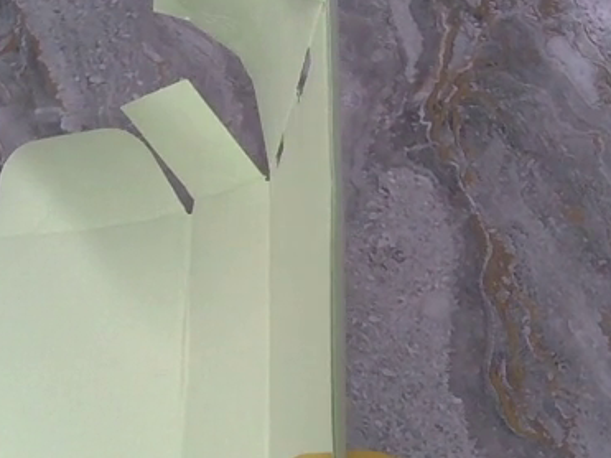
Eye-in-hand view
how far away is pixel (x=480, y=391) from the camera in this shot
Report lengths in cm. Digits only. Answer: 25.7
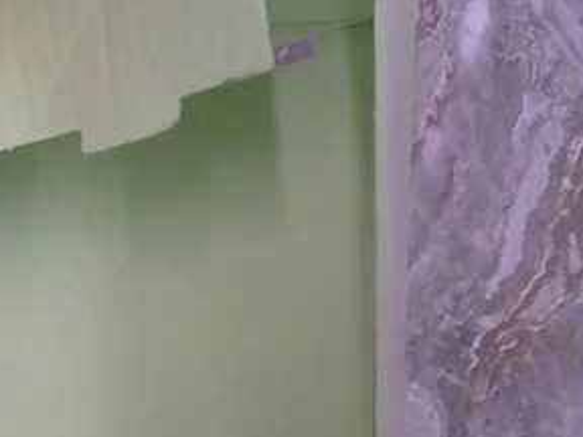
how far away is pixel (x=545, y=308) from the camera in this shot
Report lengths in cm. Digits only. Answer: 29.1
